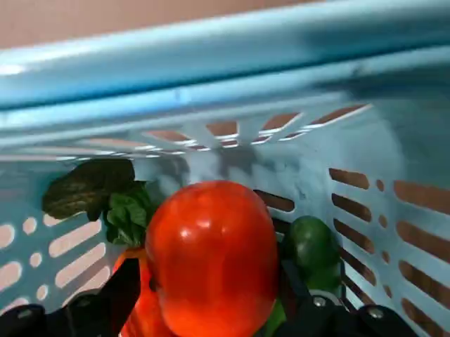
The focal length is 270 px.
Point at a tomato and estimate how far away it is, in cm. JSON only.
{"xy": [211, 240], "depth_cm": 12.2}
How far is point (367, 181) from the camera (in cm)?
13.0
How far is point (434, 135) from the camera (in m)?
0.079
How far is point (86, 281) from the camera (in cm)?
16.3
